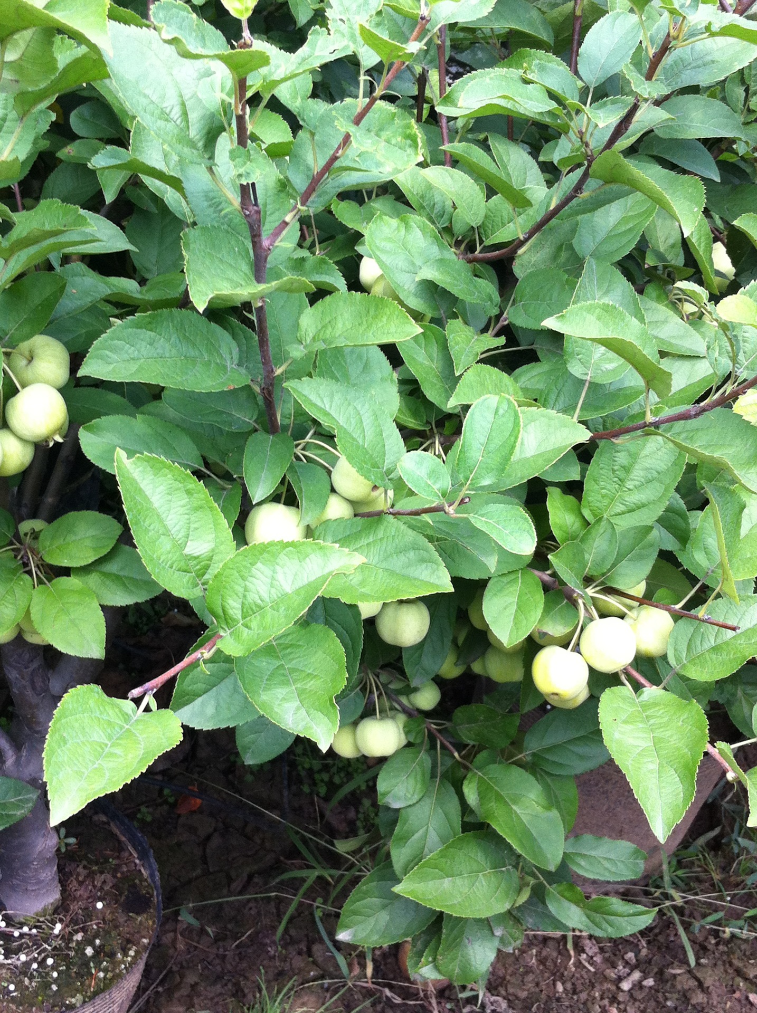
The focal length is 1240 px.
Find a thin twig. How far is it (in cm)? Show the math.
Pixel: (340, 146)
Opposite edges: (266, 249), (427, 14)
Size in the image = √((427 − 266)² + (249 − 14)²) = 285 px
Real size ≈ 13.5 cm
Distance = focal length × real size ÷ size in the image = 1240 × 13.5 ÷ 285 = 58.7 cm
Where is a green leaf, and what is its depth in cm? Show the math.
Pixel: (166, 353)
Opposite edges: (91, 349), (237, 356)
Size in the image = √((237 − 91)² + (356 − 349)²) = 146 px
Real size ≈ 7.5 cm
Distance = focal length × real size ÷ size in the image = 1240 × 7.5 ÷ 146 = 63.7 cm
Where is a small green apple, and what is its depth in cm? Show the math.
Pixel: (274, 524)
Opposite edges: (245, 524), (304, 525)
Size in the image = √((304 − 245)² + (525 − 524)²) = 59 px
Real size ≈ 3.2 cm
Distance = focal length × real size ÷ size in the image = 1240 × 3.2 ÷ 59 = 67.3 cm
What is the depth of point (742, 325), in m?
0.663
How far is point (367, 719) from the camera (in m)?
0.884
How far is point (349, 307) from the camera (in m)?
0.635
